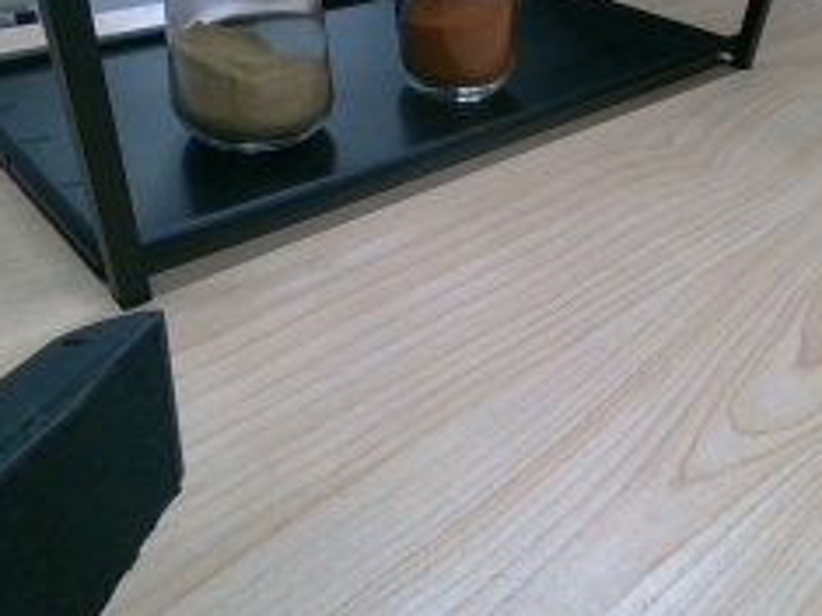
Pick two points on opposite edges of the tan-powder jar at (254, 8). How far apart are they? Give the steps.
Actual span ≈ 5.8 cm
Opposite edges: (165, 14), (318, 5)
Apparent span = √((318 - 165)² + (14 - 5)²) = 153 px
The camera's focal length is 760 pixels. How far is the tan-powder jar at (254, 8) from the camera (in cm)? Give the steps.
Distance = focal length × actual span / apparent span = 760 × 5.8 / 153 = 28.8 cm
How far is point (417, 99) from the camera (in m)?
0.38
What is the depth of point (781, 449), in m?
0.21
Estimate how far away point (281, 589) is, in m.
0.17
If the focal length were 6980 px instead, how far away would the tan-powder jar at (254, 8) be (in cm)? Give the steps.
Distance = focal length × actual span / apparent span = 6980 × 5.8 / 153 = 264.6 cm
